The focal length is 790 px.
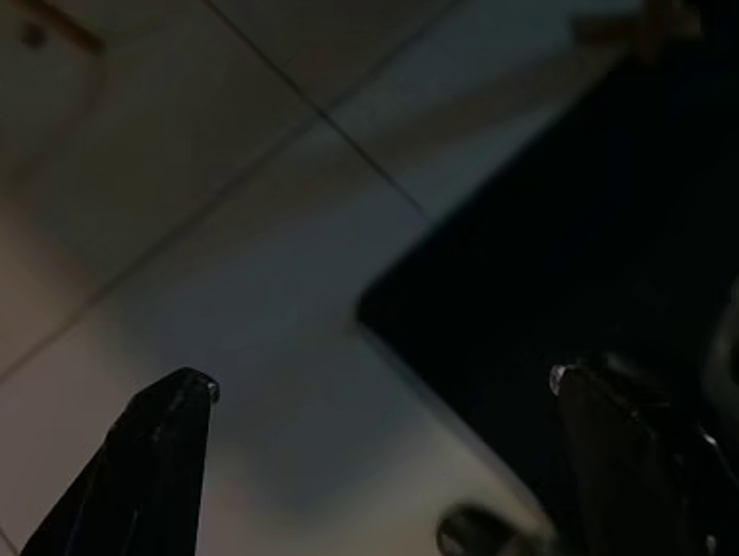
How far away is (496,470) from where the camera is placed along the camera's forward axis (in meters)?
0.834

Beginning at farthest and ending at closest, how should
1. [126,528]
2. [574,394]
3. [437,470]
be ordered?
[437,470] > [574,394] > [126,528]

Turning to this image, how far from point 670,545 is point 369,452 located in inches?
30.33

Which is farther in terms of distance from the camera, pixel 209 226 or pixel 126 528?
pixel 209 226

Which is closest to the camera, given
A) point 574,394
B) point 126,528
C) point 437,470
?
point 126,528

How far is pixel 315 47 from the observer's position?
38.80 inches

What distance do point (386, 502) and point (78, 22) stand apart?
697mm

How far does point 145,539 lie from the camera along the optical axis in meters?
0.077

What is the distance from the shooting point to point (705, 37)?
1.010m

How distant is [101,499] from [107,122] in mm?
932

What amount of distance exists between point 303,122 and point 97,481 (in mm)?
899

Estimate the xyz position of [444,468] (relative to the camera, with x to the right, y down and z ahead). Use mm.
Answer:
(78, 200, 834)

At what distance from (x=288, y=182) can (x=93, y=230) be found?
235mm

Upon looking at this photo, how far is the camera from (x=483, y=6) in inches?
39.97

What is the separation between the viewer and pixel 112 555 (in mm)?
73

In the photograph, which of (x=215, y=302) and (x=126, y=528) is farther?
(x=215, y=302)

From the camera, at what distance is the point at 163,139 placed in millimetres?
937

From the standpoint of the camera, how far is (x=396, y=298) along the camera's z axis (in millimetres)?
891

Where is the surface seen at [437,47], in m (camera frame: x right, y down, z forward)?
(0.083, -0.288, 0.994)

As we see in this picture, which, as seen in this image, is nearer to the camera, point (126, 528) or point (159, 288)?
point (126, 528)

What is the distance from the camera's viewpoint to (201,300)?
882mm

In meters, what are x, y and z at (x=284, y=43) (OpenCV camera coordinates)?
(-0.107, -0.294, 0.986)

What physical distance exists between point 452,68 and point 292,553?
601mm
